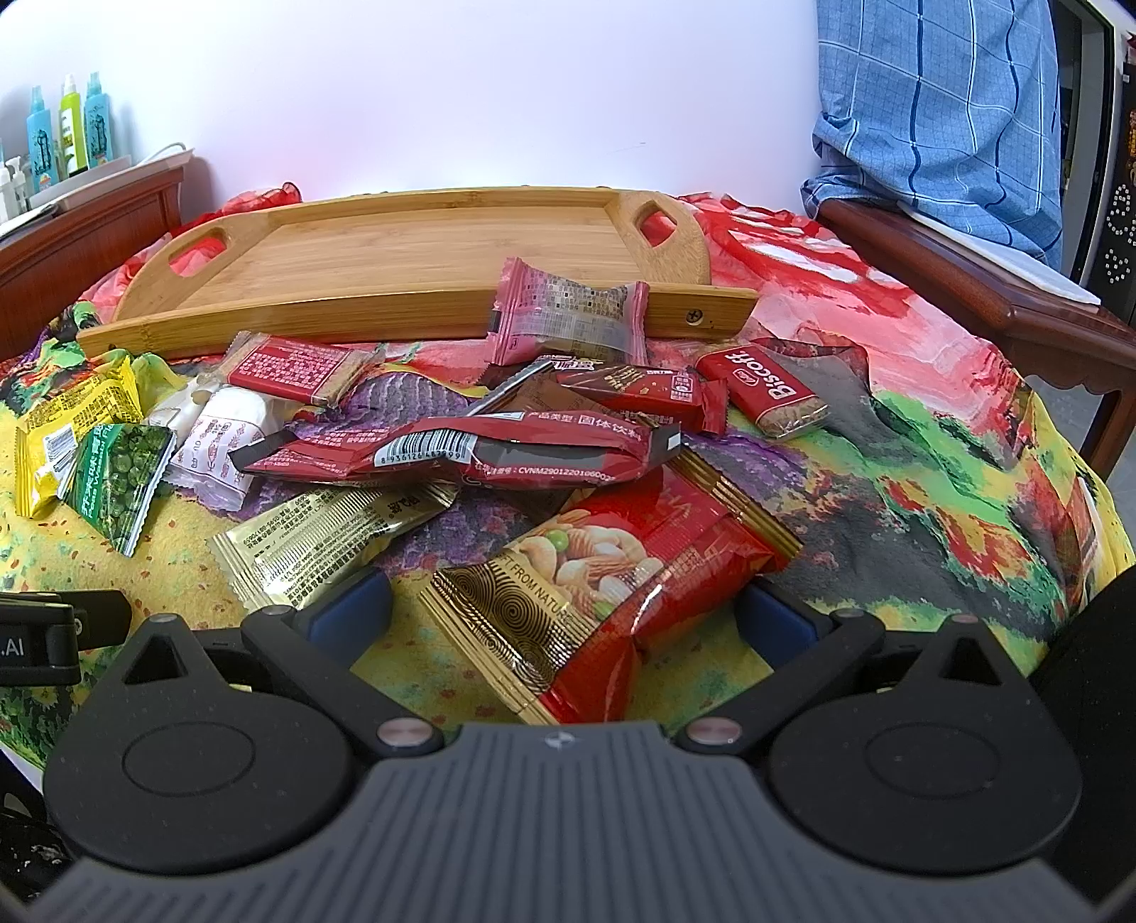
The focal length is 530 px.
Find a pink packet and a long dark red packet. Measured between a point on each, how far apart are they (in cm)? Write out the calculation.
Pink packet: pixel (569, 317), depth ≈ 20.7 cm
Long dark red packet: pixel (462, 455), depth ≈ 14.0 cm
Difference in the image plane ≈ 6.2 cm
Depth difference = 20.7 − 14.0 = 6.7 cm
Total distance = √(difference in the image plane² + depth difference²) = √(6.2² + 6.7²) = 9.1 cm
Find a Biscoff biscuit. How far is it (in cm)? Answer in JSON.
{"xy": [774, 391], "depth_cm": 20.3}
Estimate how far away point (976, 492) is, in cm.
17.7
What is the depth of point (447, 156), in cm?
64.3
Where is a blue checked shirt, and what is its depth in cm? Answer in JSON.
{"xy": [938, 107], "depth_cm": 48.6}
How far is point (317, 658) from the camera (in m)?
0.071
